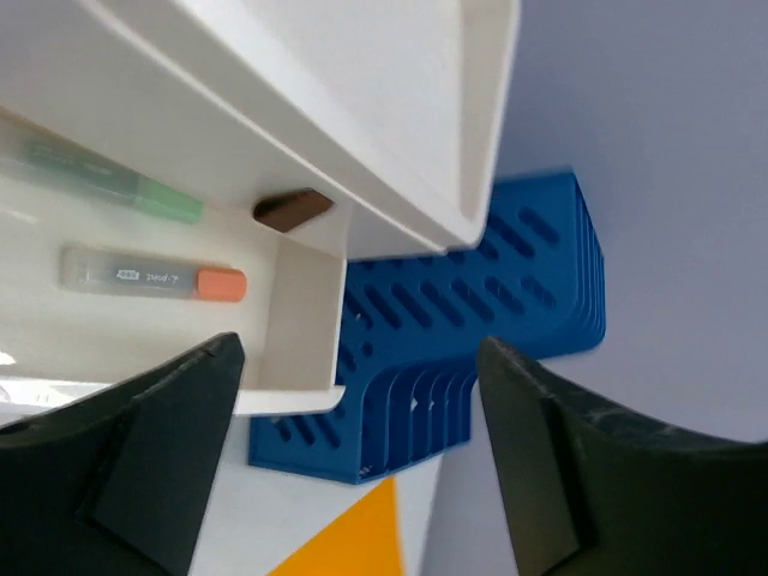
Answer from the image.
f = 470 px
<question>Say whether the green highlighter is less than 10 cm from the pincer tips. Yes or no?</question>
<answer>No.</answer>
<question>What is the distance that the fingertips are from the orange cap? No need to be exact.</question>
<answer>Approx. 19 cm.</answer>
